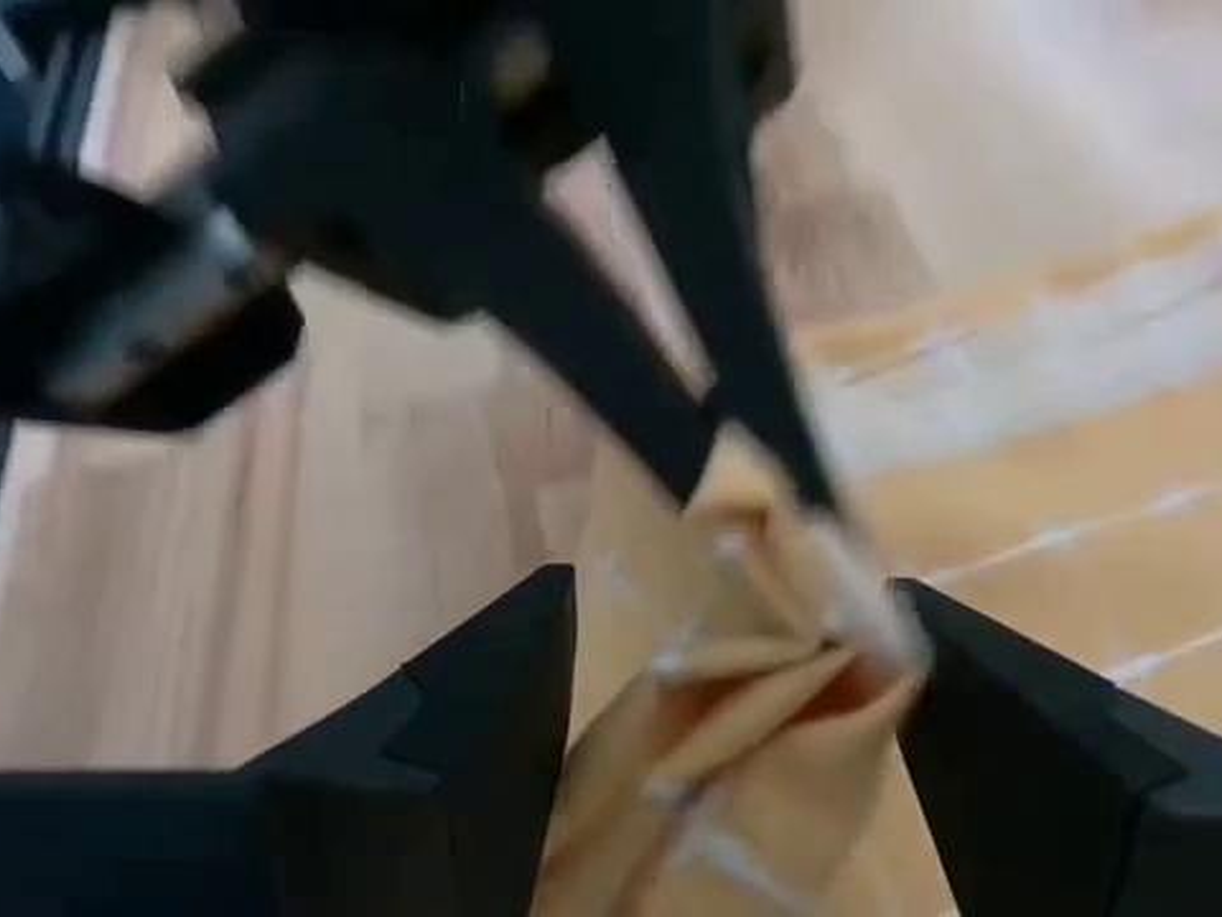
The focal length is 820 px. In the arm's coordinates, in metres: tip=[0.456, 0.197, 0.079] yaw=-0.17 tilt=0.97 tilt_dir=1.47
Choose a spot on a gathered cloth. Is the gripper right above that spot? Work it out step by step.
Gathered cloth: at (767, 640)
Going straight down, the gripper lands at: (728, 601)
Offset right in the image ≈ 0.004 m
Offset up in the image ≈ -0.011 m
Image right, in the arm's axes = (cos(yaw), sin(yaw)) = (cos(-0.17), sin(-0.17)) = (0.986, -0.169)
Image up, in the arm's axes = (-sin(yaw), cos(yaw)) = (0.169, 0.986)
Move = offset right × image right + offset up × image up = 0.004 × (0.986, -0.169) + (-0.011) × (0.169, 0.986) = (0.002, -0.012) m
Goal = tip + move = (0.456, 0.197) + (0.002, -0.012) = (0.458, 0.185) m
Distance to move = √(0.002² + (-0.012)²) = 0.012 m
Lined up (within 0.02 m)? 0.012 < 0.02, so yes
